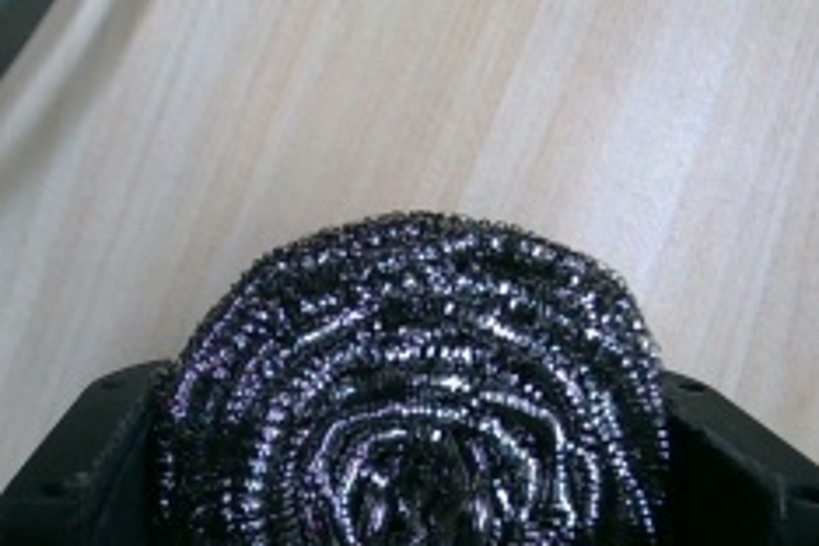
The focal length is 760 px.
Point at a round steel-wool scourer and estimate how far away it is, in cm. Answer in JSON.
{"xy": [411, 432], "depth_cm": 7.8}
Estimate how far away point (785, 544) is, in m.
0.07
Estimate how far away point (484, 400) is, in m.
0.08
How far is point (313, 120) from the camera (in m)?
0.15
